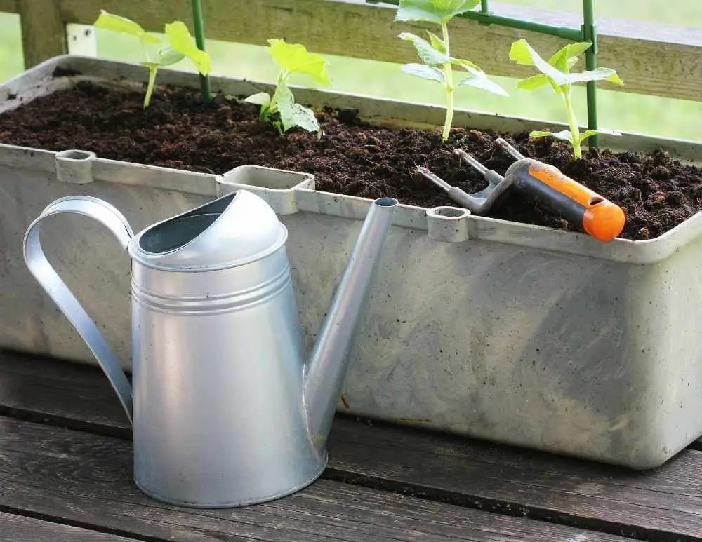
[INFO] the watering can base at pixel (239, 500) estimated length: 0.16 metres
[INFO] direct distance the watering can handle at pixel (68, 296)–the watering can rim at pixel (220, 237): 0.19 metres
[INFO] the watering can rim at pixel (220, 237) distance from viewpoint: 1.48 metres
